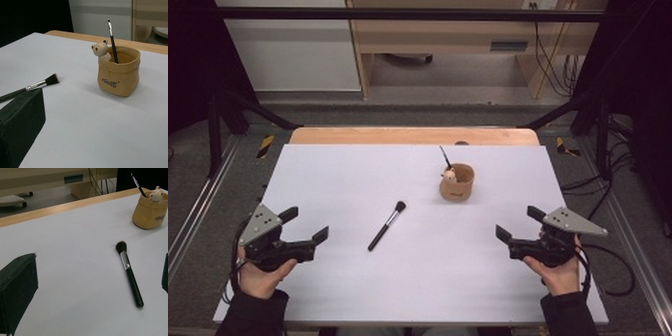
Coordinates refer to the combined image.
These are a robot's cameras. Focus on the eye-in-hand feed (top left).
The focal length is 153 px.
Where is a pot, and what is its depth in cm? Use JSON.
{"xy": [119, 71], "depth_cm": 26.2}
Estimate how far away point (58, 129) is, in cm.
25.4
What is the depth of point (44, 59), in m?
0.47
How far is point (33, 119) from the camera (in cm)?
7.6
